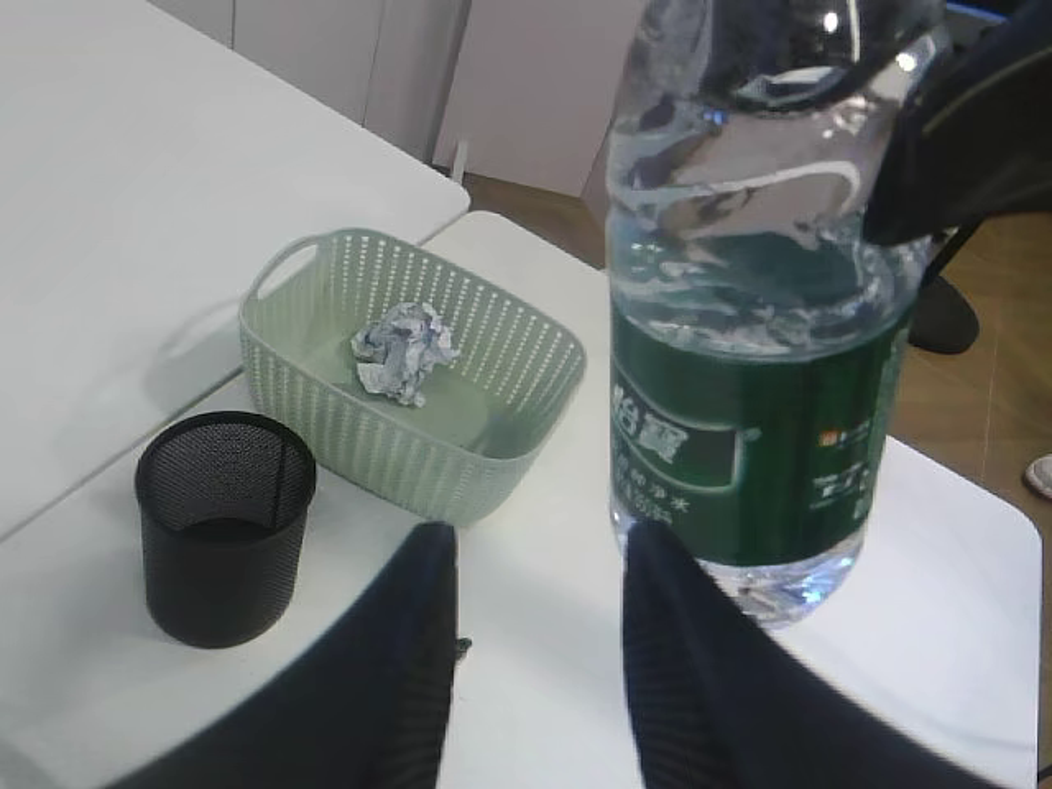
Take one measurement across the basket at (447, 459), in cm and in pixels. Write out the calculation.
Real size ≈ 17.1 cm
Edge pixels: (340, 474), (452, 265)
Size in the image = √((452 − 340)² + (474 − 265)²) = 237 px
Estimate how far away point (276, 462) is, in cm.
44.7
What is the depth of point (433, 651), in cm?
9.8
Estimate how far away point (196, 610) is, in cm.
41.4
